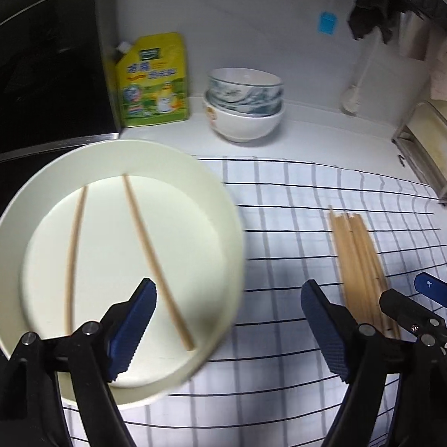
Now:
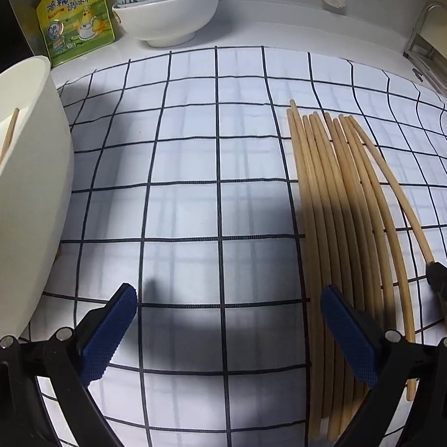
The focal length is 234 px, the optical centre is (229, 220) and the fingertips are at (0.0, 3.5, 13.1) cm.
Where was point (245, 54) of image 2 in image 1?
[302, 168]
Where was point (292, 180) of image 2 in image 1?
[334, 256]
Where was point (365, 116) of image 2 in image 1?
[367, 211]
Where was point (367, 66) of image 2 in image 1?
[370, 173]
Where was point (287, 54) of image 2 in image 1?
[326, 170]
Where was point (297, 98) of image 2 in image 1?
[332, 203]
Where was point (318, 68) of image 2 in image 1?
[343, 179]
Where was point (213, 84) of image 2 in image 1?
[285, 191]
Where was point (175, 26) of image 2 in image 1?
[253, 133]
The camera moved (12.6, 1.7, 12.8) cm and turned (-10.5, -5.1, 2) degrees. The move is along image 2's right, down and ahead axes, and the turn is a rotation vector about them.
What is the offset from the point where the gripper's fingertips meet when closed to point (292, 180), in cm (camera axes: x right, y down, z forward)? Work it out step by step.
Same point in image 1: (334, 256)
Lens distortion: too large to triangulate
Estimated depth: about 15.4 cm
Right of the camera: about 4.3 cm
Down from the camera: about -2.8 cm
From the fingertips = (right, down, depth) - fingertips = (4.3, -2.8, 15.4) - (0.0, 3.5, 13.1) = (4.3, -6.3, 2.3) cm
Between the fingers? no
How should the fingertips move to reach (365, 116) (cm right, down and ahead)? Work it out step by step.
Same point in image 1: (367, 211)
Lens distortion: too large to triangulate
Estimated depth: about 18.4 cm
Right of the camera: about 13.4 cm
Down from the camera: about -10.2 cm
From the fingertips = (right, down, depth) - fingertips = (13.4, -10.2, 18.4) - (0.0, 3.5, 13.1) = (13.4, -13.7, 5.3) cm
Between the fingers? no
